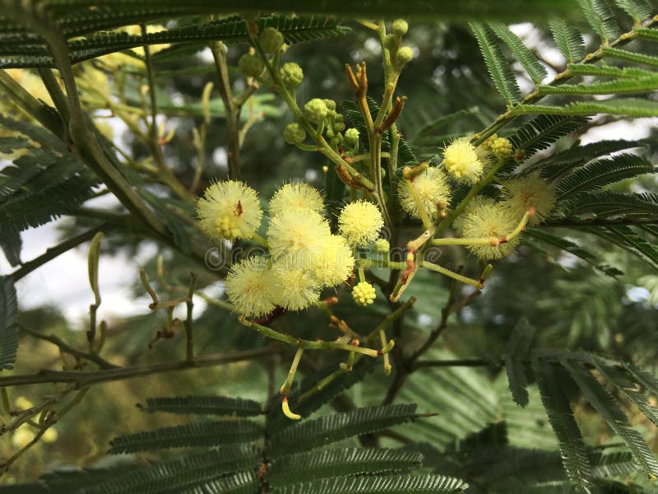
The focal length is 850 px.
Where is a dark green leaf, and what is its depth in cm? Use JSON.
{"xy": [188, 435], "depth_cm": 16.7}
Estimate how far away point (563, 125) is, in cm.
14.1
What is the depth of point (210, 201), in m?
0.136
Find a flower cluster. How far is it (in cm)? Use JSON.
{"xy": [287, 244], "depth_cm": 13.3}
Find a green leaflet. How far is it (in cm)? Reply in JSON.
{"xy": [341, 464], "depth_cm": 15.4}
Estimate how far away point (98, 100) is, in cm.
21.4
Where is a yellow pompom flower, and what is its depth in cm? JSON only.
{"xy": [229, 211], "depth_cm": 13.4}
